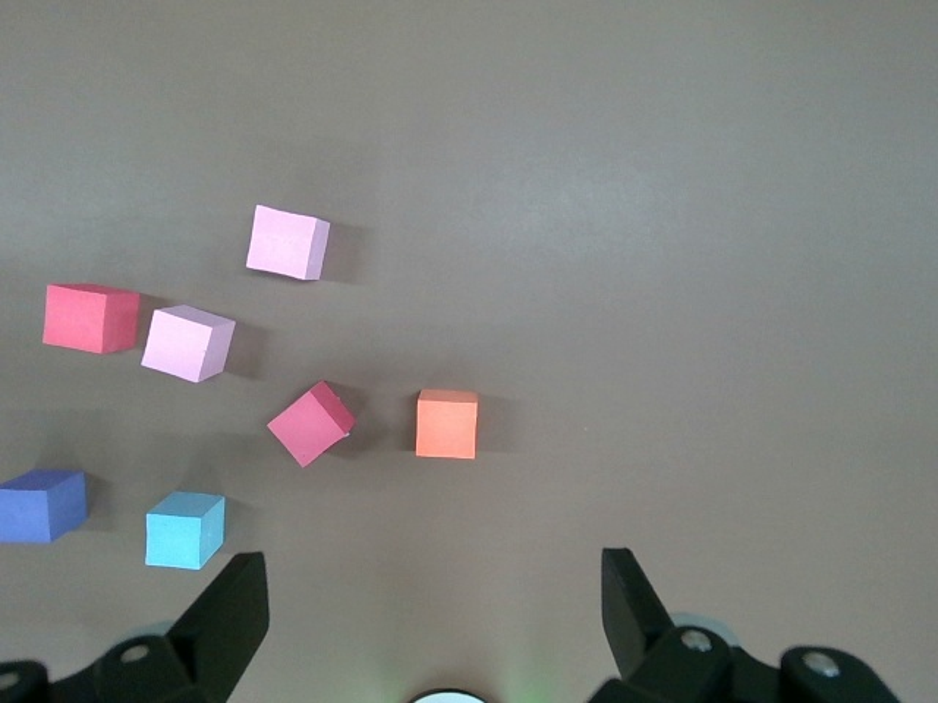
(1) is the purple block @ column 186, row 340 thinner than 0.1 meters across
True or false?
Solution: true
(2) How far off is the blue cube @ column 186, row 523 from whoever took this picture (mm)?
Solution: 593 millimeters
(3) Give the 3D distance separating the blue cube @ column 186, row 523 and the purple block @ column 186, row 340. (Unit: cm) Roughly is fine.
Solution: 19 centimeters
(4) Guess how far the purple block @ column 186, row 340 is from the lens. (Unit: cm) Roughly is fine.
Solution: 57 centimeters
